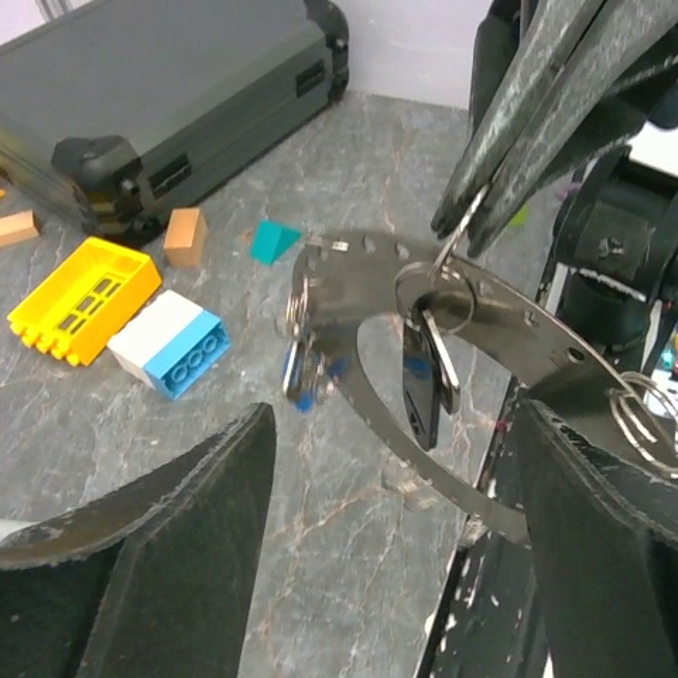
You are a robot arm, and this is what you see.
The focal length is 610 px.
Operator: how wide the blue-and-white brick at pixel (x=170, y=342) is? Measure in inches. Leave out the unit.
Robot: 2.7
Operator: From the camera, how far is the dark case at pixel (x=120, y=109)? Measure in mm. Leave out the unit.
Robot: 512
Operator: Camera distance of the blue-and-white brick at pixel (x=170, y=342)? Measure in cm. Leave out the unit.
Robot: 44.7
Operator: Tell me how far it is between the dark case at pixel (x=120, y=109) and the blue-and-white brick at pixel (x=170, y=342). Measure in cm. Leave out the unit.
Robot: 21.8
